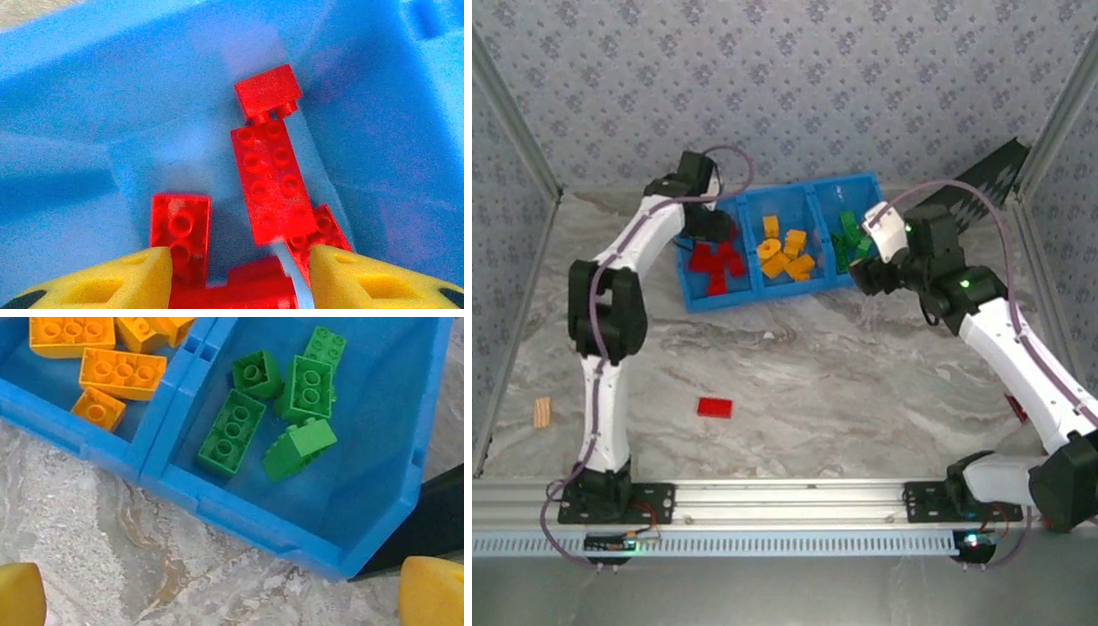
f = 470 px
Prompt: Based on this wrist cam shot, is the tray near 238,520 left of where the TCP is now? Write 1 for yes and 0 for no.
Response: 0

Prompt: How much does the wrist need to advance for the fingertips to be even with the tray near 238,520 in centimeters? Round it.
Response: 17 centimetres forward.

